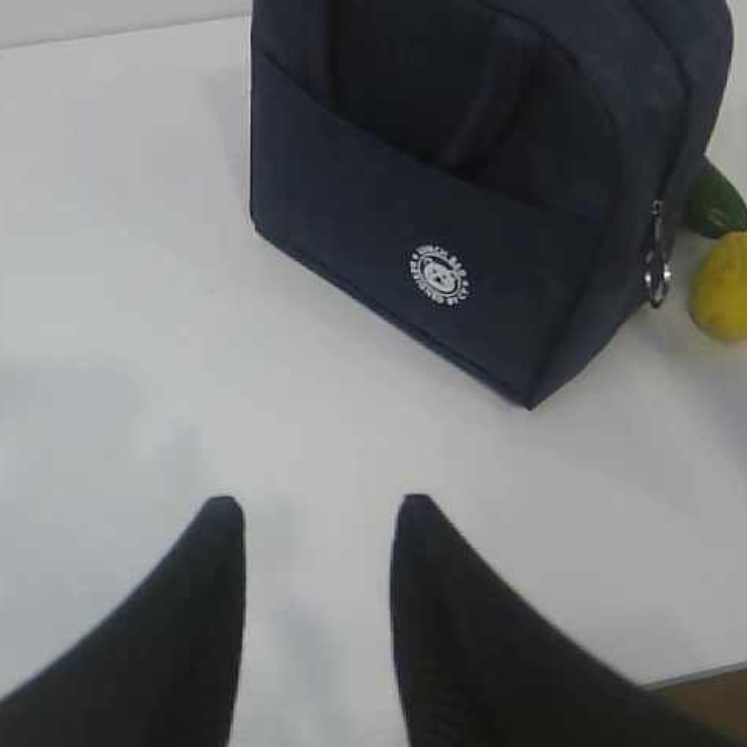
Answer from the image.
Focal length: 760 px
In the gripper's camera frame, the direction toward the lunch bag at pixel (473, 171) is up.
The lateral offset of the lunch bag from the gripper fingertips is 0.070 m right.
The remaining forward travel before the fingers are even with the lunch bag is 0.234 m.
